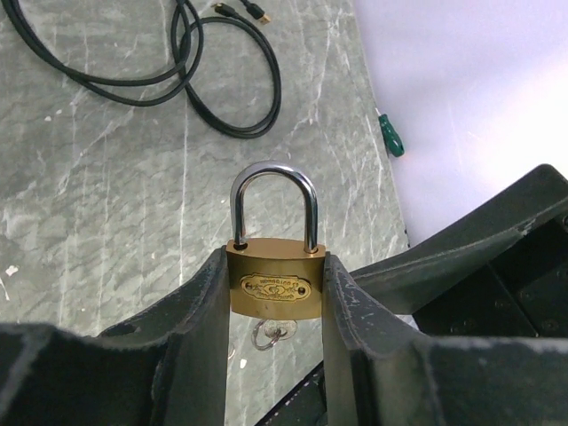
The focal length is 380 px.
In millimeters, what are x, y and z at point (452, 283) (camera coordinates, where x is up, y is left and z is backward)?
(-34, -80, -179)

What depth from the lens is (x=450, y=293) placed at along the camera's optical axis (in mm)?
192

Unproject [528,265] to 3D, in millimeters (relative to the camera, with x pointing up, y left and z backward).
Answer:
(-25, -114, -174)

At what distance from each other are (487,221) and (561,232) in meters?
0.036

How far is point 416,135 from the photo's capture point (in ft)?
2.343

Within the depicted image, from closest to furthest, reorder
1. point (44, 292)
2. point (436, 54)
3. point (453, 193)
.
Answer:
point (44, 292) → point (436, 54) → point (453, 193)

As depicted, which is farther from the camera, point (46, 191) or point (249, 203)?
point (249, 203)

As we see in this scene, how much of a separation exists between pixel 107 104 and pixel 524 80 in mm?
587

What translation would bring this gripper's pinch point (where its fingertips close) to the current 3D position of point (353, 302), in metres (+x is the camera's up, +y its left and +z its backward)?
(-0.004, -0.018, 0.054)

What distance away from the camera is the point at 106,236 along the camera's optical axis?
0.338 m

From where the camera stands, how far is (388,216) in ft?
2.253

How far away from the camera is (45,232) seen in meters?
0.305

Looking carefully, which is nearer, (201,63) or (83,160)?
(83,160)

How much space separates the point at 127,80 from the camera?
13.83 inches

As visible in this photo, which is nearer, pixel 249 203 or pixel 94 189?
pixel 94 189

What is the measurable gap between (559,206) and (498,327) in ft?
0.199

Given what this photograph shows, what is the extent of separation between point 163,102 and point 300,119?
0.216 metres

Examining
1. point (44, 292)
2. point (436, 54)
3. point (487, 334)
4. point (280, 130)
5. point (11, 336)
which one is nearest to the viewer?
point (11, 336)

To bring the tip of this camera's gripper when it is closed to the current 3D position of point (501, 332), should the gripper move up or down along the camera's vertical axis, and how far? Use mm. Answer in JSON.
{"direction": "down", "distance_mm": 37}

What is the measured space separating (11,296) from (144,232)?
11.2 centimetres

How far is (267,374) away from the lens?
0.451 m

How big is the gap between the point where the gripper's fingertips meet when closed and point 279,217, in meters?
0.341

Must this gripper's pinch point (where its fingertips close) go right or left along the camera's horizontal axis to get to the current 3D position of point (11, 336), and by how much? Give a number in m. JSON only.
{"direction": "left", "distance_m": 0.024}

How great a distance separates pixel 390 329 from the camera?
77mm

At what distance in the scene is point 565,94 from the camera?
54.7 centimetres

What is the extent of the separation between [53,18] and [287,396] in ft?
1.509

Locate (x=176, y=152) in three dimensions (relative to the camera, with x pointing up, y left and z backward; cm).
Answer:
(6.2, 10.9, -39.4)
